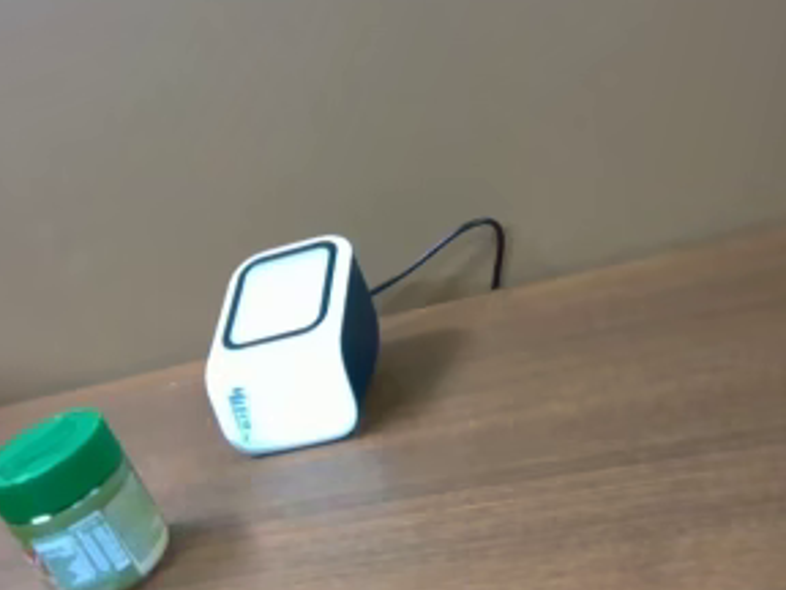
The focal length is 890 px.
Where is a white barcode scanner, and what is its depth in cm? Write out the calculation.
Location: (296, 331)
Endpoints: (207, 363), (378, 328)
Size in the image = sqrt((378 - 207)^2 + (363 - 328)^2) = 175 px
Real size: about 10.7 cm
Depth = focal length * real size / size in the image = 890 * 10.7 / 175 = 54.4 cm
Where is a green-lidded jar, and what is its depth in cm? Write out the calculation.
Location: (66, 493)
Endpoints: (26, 429), (131, 586)
Size in the image = sqrt((131 - 26)^2 + (586 - 429)^2) = 189 px
Real size: about 9.8 cm
Depth = focal length * real size / size in the image = 890 * 9.8 / 189 = 46.1 cm
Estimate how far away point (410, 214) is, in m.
0.640
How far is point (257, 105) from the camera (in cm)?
61.8
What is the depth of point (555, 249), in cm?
63.8
